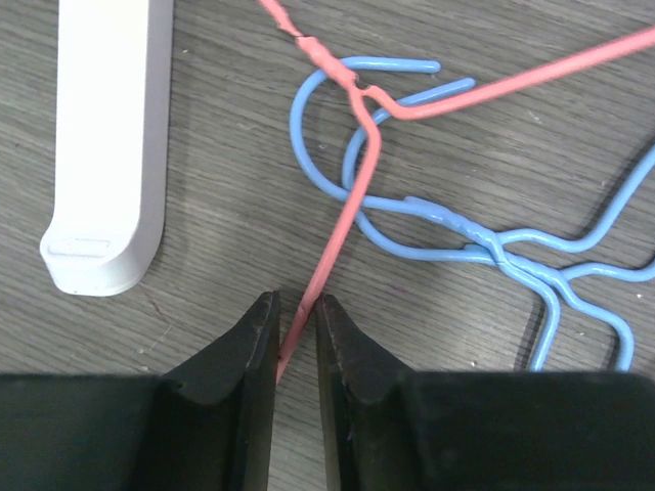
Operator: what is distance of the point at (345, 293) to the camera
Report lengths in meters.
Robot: about 0.150 meters
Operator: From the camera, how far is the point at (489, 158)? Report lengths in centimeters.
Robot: about 14.6 centimeters
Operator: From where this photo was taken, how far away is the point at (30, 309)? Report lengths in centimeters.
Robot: about 15.7 centimeters
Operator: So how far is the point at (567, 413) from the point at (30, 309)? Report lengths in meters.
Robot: about 0.179 meters
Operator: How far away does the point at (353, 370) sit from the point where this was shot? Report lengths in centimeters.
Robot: about 8.2 centimeters
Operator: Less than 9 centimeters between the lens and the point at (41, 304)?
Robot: nope
